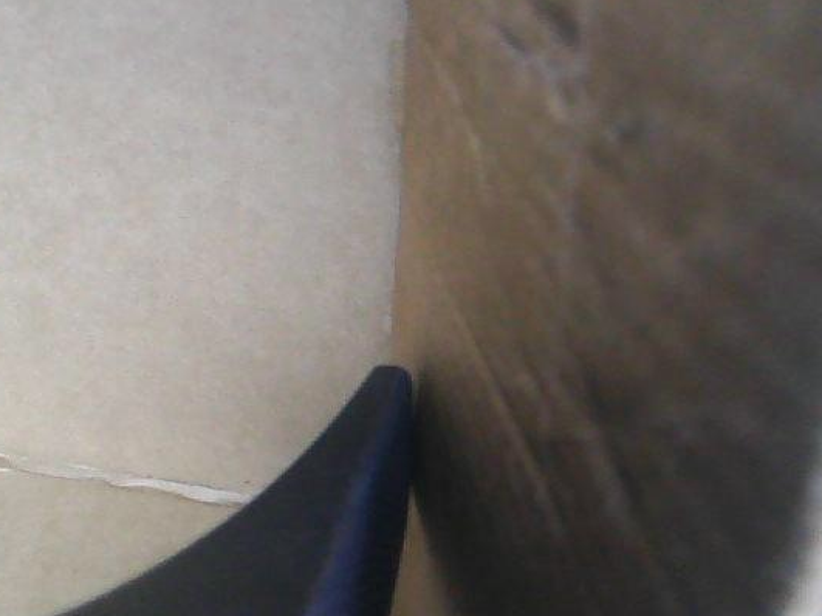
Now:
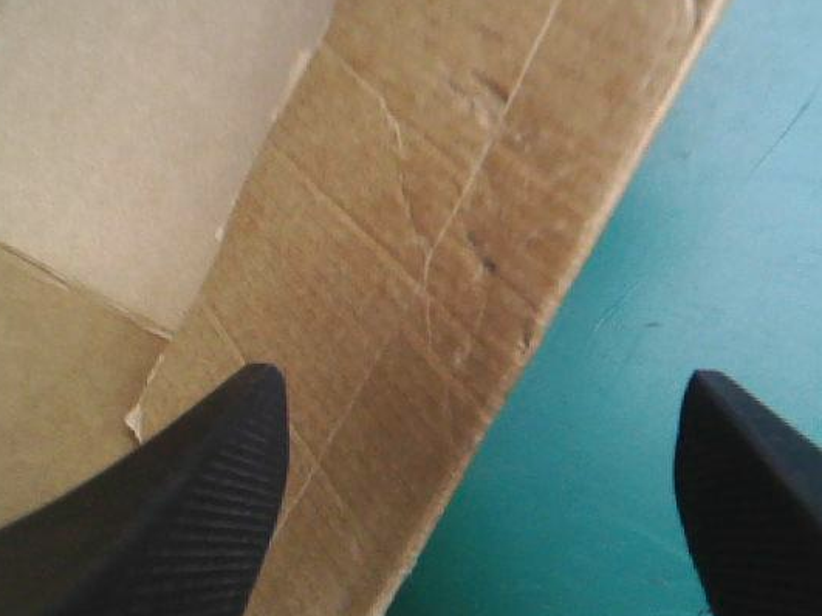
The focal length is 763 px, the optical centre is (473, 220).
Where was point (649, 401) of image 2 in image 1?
out of view
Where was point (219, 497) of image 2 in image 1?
on the gripper
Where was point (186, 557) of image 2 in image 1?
on the gripper
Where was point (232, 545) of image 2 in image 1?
on the gripper
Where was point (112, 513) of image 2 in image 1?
on the gripper
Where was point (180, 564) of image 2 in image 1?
on the gripper
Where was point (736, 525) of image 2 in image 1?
on the gripper
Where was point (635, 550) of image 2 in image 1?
out of view
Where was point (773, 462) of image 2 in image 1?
on the gripper
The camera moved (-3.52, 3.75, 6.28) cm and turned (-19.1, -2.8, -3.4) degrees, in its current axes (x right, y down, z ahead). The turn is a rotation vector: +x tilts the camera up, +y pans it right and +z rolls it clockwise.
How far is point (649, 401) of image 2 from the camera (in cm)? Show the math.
Same point in image 1: out of view, so can't triangulate
Depth by eye ≈ 24.9 cm
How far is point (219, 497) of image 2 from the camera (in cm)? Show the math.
Same point in image 1: it moves with the camera, so can't triangulate
Depth by eye ≈ 9.4 cm
